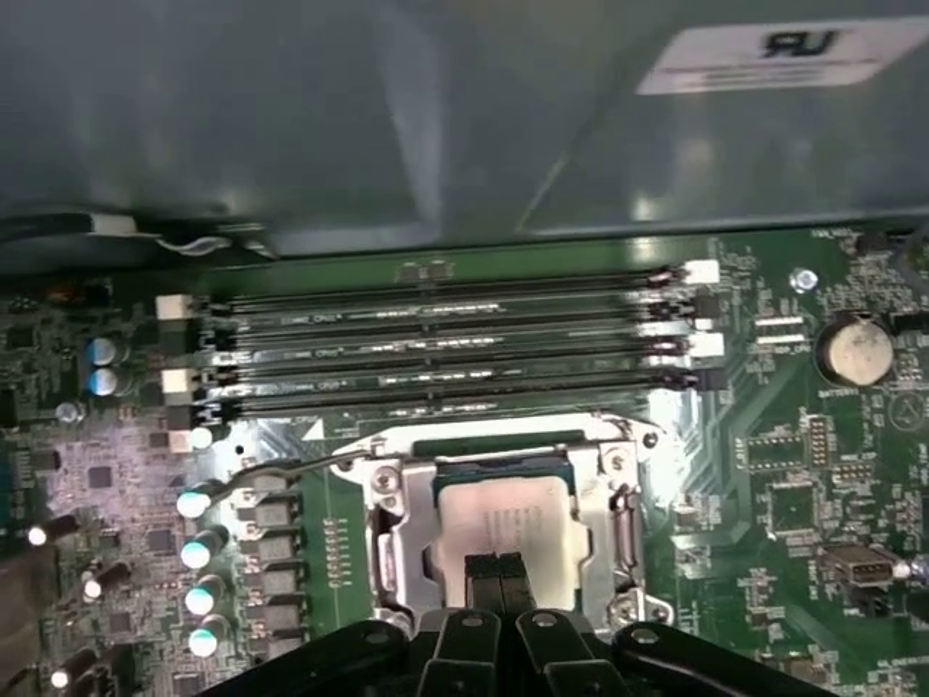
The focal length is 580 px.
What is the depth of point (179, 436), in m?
0.17
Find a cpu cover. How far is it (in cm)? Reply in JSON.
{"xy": [398, 530], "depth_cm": 16.8}
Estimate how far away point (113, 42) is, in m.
0.06
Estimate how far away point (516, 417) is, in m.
0.18
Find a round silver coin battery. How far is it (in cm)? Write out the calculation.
Position in the image: (852, 350)
Edge pixels: (838, 330), (884, 376)
Span in pixels = √((884 - 838)² + (376 - 330)²) = 65 px
Physical span ≈ 2.0 cm
Distance = focal length · physical span / span in pixels = 580 · 2.0 / 65 = 17.8 cm
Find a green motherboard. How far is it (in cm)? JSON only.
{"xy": [783, 494], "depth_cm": 18.1}
